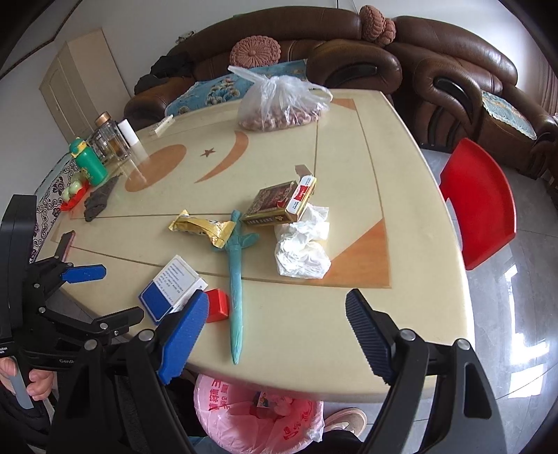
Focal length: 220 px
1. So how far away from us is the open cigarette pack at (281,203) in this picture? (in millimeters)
238 mm.
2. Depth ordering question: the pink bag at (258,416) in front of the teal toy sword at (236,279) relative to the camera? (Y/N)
N.
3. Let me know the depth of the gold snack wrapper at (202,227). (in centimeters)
27.1 cm.
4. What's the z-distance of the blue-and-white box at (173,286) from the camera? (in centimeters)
23.9 cm.
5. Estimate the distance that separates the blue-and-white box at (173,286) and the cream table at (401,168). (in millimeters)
396 mm.
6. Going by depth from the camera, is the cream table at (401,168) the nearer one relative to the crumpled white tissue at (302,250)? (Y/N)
N.
